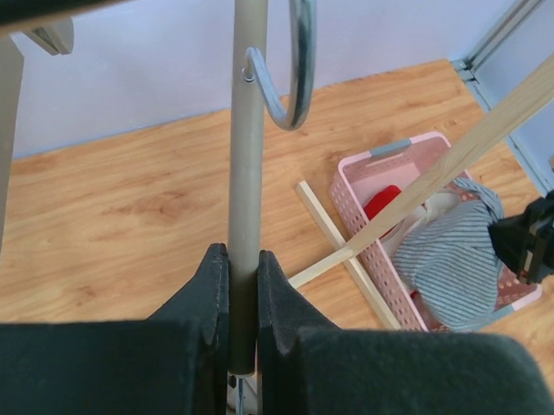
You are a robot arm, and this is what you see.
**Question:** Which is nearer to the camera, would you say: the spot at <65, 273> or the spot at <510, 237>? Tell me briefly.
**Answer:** The spot at <510, 237> is in front.

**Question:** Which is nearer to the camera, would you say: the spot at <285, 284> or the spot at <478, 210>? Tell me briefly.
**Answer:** The spot at <285, 284> is in front.

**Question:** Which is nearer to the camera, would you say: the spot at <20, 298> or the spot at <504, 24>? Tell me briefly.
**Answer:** The spot at <20, 298> is in front.

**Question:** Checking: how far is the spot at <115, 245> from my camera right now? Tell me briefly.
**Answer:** Somewhere near 564 mm.

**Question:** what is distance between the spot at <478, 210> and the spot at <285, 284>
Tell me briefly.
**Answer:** Roughly 487 mm in a straight line.

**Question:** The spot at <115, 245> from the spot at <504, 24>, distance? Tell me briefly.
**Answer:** Approximately 852 mm.

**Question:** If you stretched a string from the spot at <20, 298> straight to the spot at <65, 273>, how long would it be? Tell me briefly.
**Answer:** It's about 65 mm.

